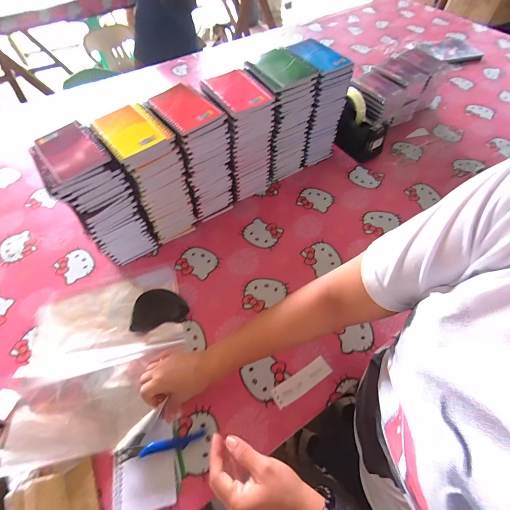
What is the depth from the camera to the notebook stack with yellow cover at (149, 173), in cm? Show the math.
Opposite edges: (119, 109), (190, 230)
True size across the line of sight ≈ 28.4 cm
Size in pixels = √((190 - 119)² + (230 - 109)²) = 140 px
Focal length ≈ 270 px
Distance = focal length × true size / size in pixels = 270 × 28.4 / 140 = 54.8 cm
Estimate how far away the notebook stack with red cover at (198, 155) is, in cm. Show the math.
Opposite edges: (175, 85), (230, 207)
True size across the line of sight ≈ 28.5 cm
Size in pixels = √((230 - 175)² + (207 - 85)²) = 134 px
Distance = focal length × true size / size in pixels = 270 × 28.5 / 134 = 57.4 cm
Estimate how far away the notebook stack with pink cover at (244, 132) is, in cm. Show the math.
Opposite edges: (227, 72), (264, 193)
True size across the line of sight ≈ 28.2 cm
Size in pixels = √((264 - 227)² + (193 - 72)²) = 127 px
Distance = focal length × true size / size in pixels = 270 × 28.2 / 127 = 60.0 cm
